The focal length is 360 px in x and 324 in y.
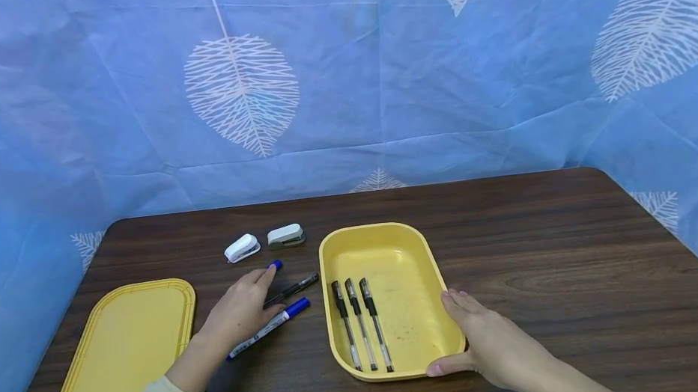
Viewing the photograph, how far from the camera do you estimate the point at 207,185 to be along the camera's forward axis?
64.9cm

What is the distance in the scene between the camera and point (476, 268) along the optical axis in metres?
0.591

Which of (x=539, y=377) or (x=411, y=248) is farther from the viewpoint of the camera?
(x=411, y=248)

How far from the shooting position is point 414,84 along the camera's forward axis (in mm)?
543

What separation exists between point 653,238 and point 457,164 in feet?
1.061

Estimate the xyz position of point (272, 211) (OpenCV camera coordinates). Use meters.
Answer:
(-0.152, 0.034, 0.699)

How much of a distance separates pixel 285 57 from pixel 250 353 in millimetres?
464

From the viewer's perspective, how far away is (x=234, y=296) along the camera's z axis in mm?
446

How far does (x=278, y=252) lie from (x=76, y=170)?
0.380m

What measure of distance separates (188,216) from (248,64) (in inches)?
14.42

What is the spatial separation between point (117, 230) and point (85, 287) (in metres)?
0.134

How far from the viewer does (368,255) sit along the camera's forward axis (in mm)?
605

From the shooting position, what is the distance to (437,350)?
0.495 m

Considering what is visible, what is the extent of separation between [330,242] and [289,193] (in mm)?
152

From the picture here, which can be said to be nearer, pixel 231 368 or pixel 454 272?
pixel 231 368

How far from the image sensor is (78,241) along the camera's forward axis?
1.971 feet

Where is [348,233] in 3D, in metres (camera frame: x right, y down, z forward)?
(-0.002, 0.073, 0.624)

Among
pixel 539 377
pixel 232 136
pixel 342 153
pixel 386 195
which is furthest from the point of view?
pixel 386 195

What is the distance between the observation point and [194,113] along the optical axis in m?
0.529

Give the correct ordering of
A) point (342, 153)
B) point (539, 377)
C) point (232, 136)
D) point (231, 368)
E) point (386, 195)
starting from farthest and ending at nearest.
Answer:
point (386, 195) > point (342, 153) > point (232, 136) > point (231, 368) > point (539, 377)

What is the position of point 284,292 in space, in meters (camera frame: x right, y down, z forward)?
(-0.102, 0.171, 0.560)

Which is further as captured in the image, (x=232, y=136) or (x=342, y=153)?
(x=342, y=153)

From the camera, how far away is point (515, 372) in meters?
0.346
